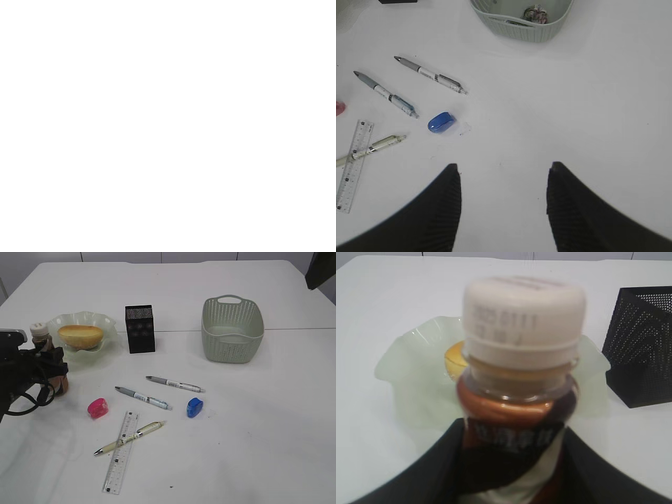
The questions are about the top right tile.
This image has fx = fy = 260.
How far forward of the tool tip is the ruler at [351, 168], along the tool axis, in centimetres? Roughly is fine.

28 centimetres.

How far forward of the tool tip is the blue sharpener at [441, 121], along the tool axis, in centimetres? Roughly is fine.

27 centimetres.

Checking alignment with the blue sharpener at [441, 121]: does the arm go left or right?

Left.

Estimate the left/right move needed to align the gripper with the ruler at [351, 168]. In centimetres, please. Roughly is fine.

Left: 26 centimetres.

